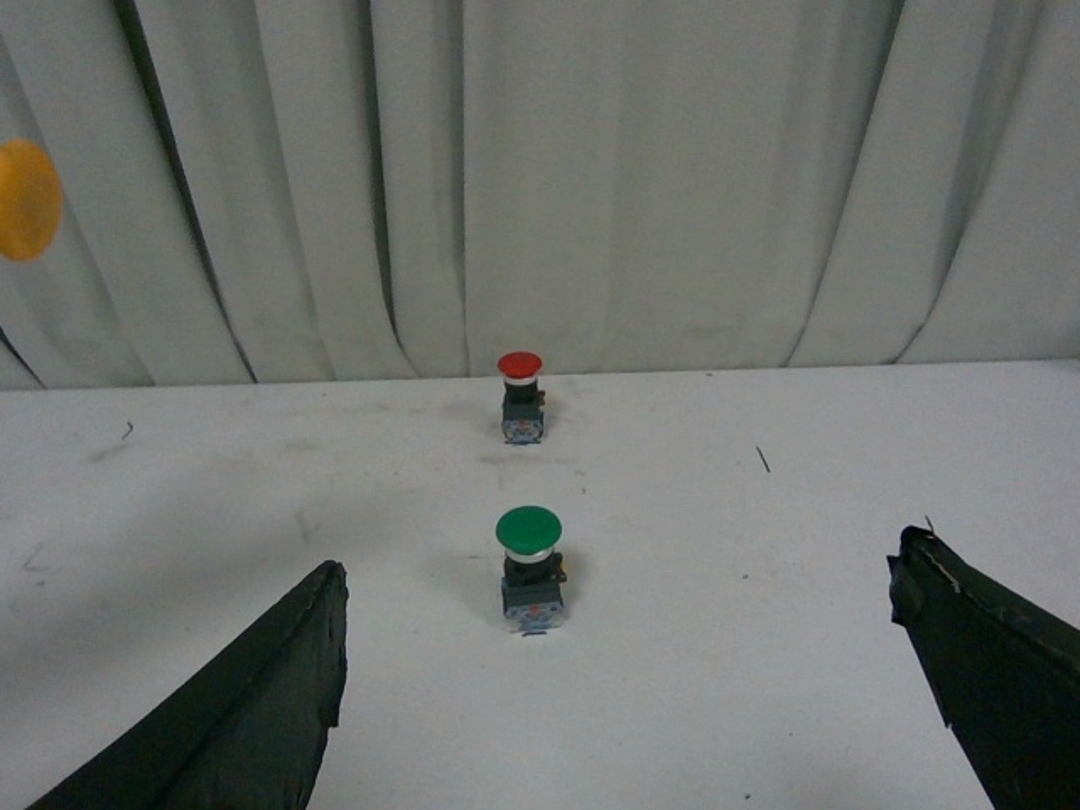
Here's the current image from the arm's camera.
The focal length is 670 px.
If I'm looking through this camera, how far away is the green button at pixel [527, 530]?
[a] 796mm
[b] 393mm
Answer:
[b]
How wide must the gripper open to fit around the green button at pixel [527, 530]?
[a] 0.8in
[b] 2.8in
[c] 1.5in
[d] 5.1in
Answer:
[c]
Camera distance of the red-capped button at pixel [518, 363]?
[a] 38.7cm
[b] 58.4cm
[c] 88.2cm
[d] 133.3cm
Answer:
[b]
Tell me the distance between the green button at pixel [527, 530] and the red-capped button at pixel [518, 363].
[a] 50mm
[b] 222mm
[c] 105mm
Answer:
[b]
